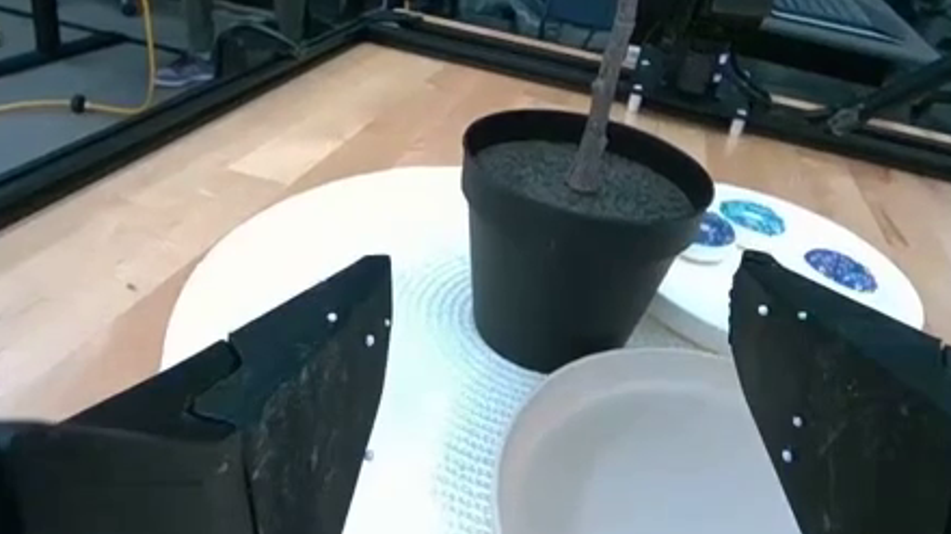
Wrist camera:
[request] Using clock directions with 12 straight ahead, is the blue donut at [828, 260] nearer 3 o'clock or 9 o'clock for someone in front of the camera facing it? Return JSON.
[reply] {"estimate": "9 o'clock"}
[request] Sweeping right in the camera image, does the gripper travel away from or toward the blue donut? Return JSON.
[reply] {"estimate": "toward"}
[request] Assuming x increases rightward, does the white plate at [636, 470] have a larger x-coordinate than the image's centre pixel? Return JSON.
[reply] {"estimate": "yes"}
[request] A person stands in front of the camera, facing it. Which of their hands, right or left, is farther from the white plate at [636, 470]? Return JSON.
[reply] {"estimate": "right"}
